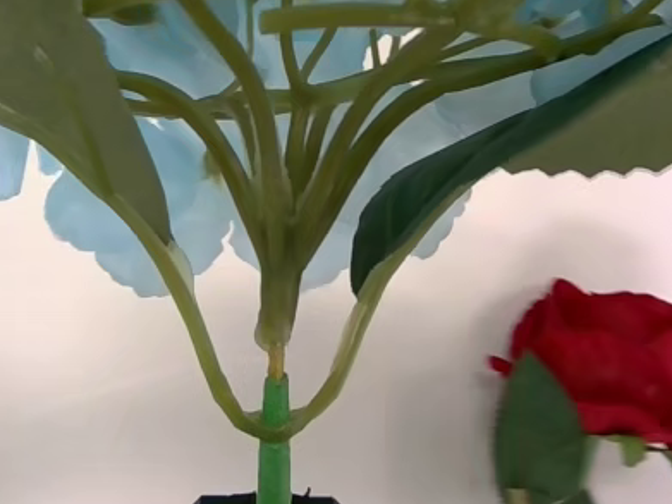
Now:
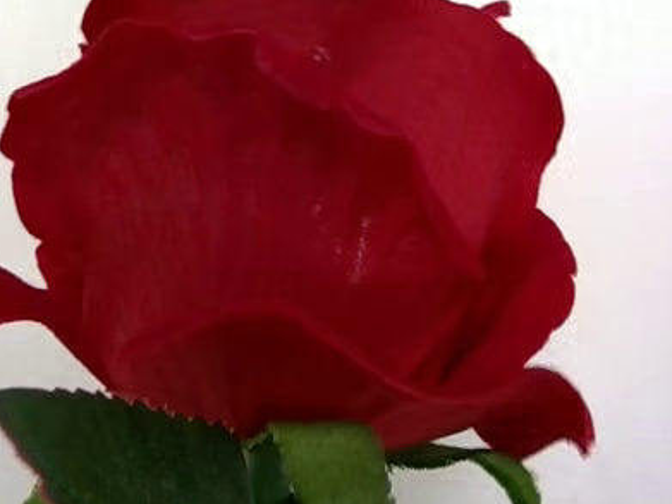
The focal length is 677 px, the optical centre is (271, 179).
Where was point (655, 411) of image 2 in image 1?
out of view
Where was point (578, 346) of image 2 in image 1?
out of view
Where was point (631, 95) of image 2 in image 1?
out of view
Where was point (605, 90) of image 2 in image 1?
out of view
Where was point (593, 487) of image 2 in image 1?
out of view
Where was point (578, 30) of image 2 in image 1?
out of view
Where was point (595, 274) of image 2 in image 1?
out of view
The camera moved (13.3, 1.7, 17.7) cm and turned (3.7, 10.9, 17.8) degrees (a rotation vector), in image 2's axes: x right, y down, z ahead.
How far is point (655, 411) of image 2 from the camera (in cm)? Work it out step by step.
Same point in image 1: out of view, so can't triangulate
Estimated depth ~ 21.0 cm
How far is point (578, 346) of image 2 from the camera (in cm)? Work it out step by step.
Same point in image 1: out of view, so can't triangulate
Estimated depth ~ 21.0 cm
